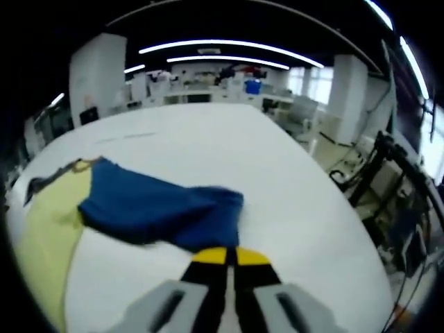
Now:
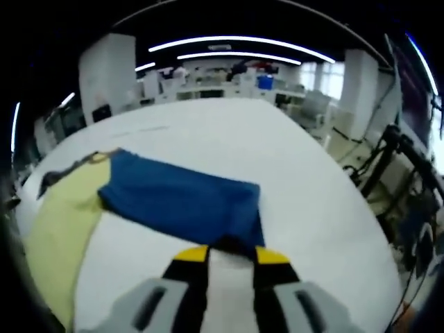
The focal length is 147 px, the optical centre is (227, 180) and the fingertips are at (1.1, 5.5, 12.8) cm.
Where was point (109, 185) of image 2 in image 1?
[90, 198]
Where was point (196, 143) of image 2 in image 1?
[180, 153]
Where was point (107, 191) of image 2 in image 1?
[88, 206]
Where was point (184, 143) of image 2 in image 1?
[168, 153]
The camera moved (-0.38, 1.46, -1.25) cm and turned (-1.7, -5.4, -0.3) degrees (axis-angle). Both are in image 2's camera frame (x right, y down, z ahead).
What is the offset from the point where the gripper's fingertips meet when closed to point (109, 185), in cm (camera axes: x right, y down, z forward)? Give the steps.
Same point in image 1: (90, 198)
Lens distortion: too large to triangulate
Depth by eye ≈ 19.9 cm
Right of the camera ≈ -21.0 cm
Down from the camera ≈ 0.8 cm
From the fingertips = (right, down, depth) − fingertips = (-21.0, 0.8, 19.9) − (1.1, 5.5, 12.8) = (-22.1, -4.7, 7.1) cm
Between the fingers? no
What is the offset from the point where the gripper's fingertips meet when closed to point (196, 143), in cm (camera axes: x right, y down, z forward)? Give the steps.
Same point in image 1: (180, 153)
Lens distortion: small
With the camera's turn undone = (180, 153) rotated by (1.7, 5.4, 0.3) degrees = (195, 149)
Parallax in y = 149 − 143 = 6 px, too small to triangulate
Depth by eye ≈ 32.0 cm
Right of the camera ≈ -7.0 cm
Down from the camera ≈ -8.4 cm
From the fingertips = (right, down, depth) − fingertips = (-7.0, -8.4, 32.0) − (1.1, 5.5, 12.8) = (-8.1, -13.9, 19.2) cm
Between the fingers? no
